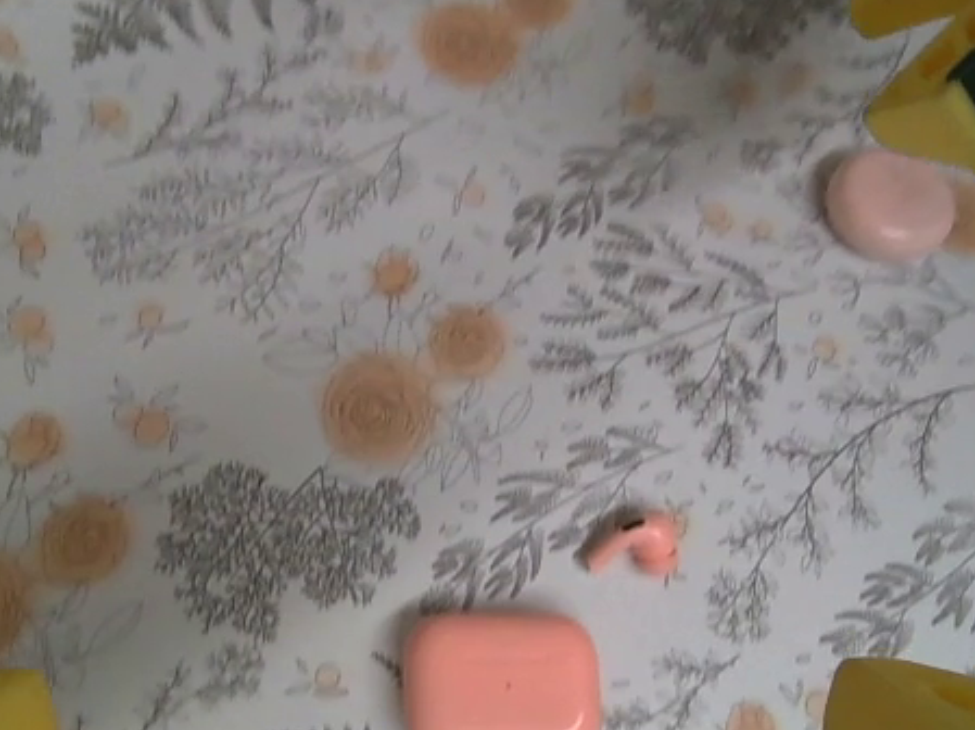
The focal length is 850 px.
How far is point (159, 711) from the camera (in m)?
0.257
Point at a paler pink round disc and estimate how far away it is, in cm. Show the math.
Pixel: (891, 207)
Opposite edges: (827, 187), (949, 227)
Size in the image = √((949 - 827)² + (227 - 187)²) = 128 px
Real size ≈ 4.9 cm
Depth = focal length · real size / size in the image = 850 · 4.9 / 128 = 32.5 cm
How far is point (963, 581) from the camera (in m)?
0.295
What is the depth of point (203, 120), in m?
0.339
